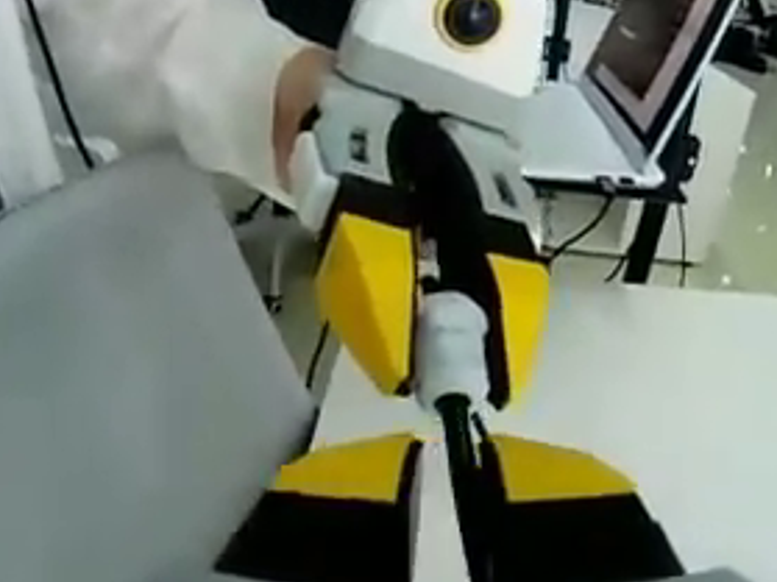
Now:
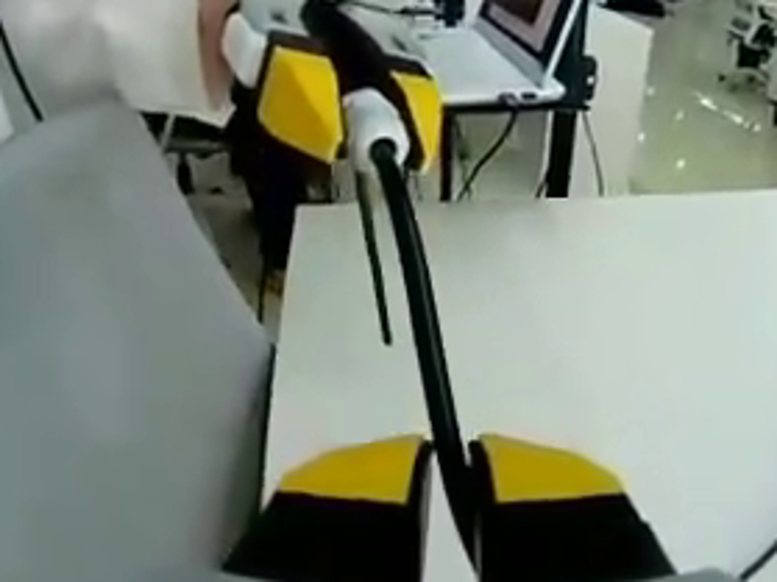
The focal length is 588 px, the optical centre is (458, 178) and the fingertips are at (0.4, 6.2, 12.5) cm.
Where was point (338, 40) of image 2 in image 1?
[428, 183]
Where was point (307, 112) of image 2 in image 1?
[367, 321]
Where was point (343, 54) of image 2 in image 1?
[431, 208]
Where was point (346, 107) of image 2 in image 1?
[420, 317]
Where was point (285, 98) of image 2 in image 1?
[343, 289]
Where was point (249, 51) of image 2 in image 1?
[315, 192]
